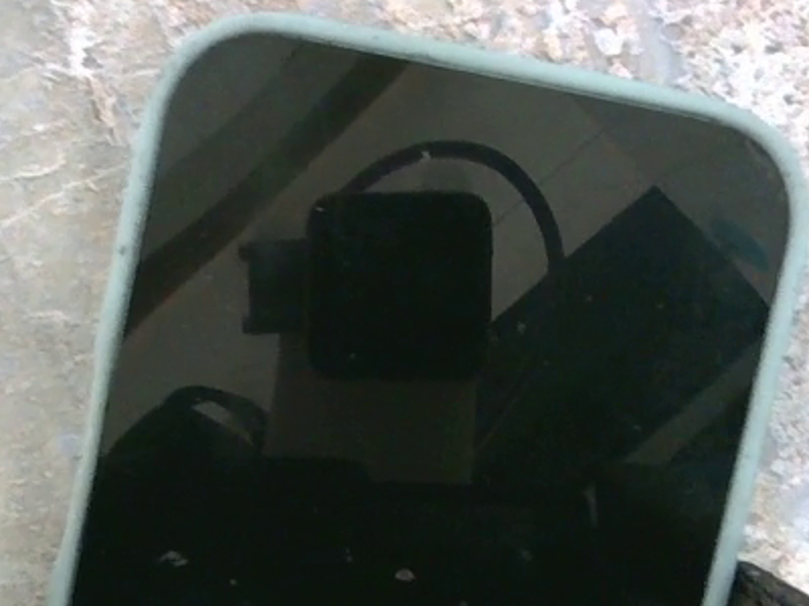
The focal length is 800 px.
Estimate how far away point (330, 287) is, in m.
0.092
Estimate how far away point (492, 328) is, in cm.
9.2
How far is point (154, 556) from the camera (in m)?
0.095
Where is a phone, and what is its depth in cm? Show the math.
Pixel: (417, 445)
Edge pixels: (93, 398), (743, 518)
Size in pixels = √((743 − 93)² + (518 − 398)²) = 661 px
Actual size ≈ 7.8 cm
Depth = focal length × actual size / size in pixels = 800 × 7.8 / 661 = 9.4 cm
